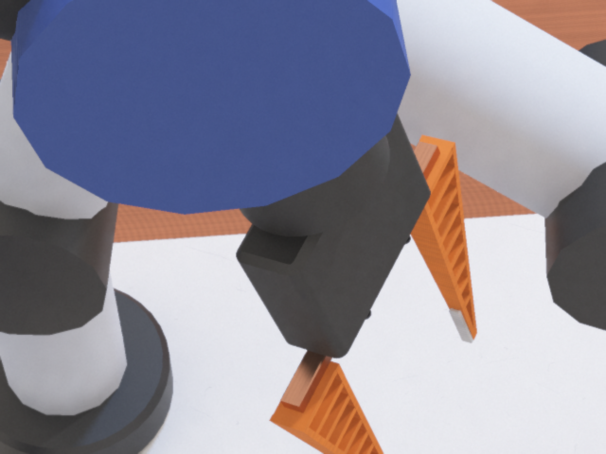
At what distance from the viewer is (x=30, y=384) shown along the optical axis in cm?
105.2

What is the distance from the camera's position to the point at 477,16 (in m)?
0.78

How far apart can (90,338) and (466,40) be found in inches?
13.56

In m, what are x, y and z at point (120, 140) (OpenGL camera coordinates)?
(-0.051, 0.024, -0.517)

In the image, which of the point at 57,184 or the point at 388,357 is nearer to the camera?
the point at 57,184

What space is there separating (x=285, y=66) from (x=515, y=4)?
0.72 meters

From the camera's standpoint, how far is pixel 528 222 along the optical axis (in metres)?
1.19

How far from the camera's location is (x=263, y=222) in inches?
24.19

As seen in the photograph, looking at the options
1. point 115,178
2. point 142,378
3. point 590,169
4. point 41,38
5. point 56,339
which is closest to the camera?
point 41,38

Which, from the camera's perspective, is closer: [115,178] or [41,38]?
[41,38]

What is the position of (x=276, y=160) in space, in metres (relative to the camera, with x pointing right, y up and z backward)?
(-0.008, 0.019, -0.532)

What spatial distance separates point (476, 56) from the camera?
77.1 centimetres

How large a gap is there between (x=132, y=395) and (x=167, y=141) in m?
0.58

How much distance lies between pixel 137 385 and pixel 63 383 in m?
0.06

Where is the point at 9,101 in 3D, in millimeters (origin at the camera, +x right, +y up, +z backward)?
(-139, 59, -865)

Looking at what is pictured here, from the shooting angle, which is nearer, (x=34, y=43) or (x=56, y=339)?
(x=34, y=43)

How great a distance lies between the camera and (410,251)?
118.1cm

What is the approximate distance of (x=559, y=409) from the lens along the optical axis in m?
1.11

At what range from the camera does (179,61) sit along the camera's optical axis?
492mm

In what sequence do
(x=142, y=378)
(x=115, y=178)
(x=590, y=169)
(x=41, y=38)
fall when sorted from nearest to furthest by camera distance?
(x=41, y=38), (x=115, y=178), (x=590, y=169), (x=142, y=378)

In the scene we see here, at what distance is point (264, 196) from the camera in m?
0.55

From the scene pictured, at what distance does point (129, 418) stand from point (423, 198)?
43.6cm

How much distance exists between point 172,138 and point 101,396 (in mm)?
575
